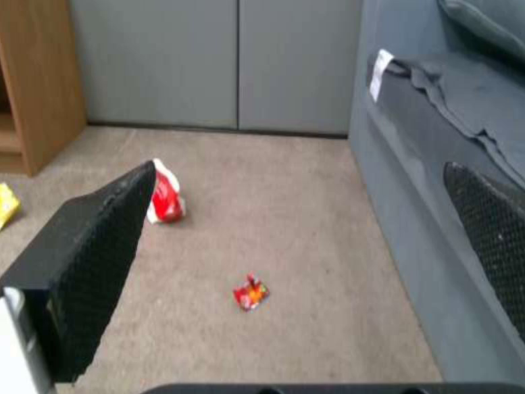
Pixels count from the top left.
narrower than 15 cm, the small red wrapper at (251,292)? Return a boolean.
true
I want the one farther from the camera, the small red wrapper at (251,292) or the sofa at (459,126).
The small red wrapper sits farther back.
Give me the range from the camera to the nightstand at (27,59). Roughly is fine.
89 cm.
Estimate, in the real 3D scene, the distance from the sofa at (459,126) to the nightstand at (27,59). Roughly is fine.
The distance is about 104 cm.
